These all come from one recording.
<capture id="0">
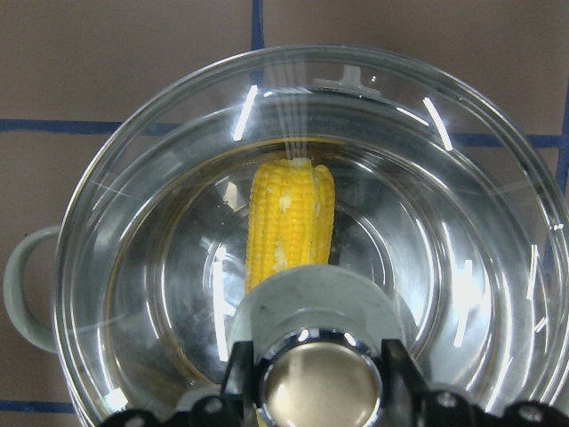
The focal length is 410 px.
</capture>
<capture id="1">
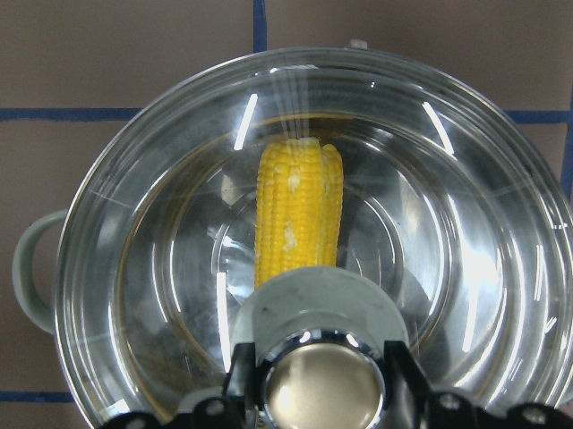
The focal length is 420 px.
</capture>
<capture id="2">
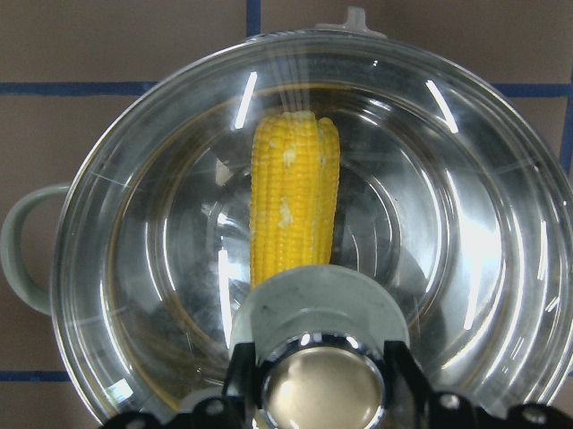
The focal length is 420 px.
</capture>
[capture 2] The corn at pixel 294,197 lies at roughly 23 cm from the camera.
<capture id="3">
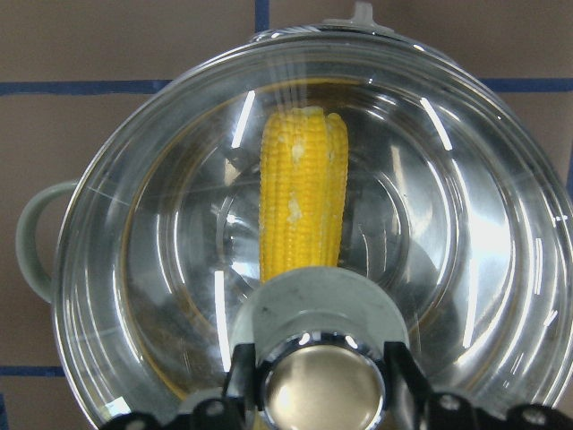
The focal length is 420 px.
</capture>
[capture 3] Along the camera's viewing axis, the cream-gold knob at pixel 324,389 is 14 cm out.
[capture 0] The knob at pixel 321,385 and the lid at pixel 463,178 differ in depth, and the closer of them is the knob.
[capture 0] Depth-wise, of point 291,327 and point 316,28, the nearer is point 291,327.
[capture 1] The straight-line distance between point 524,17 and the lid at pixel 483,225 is 18 cm.
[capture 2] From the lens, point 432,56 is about 18 cm away.
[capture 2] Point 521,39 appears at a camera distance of 30 cm.
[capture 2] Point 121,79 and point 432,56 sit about 22 cm from each other.
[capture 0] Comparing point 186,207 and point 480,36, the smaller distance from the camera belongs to point 186,207.
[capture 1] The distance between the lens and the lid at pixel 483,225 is 22 cm.
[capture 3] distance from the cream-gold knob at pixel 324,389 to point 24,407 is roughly 34 cm
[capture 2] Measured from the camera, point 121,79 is 30 cm away.
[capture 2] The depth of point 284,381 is 13 cm.
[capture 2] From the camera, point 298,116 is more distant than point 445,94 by 3 cm.
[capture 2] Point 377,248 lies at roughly 30 cm from the camera.
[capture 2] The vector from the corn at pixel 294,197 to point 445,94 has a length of 9 cm.
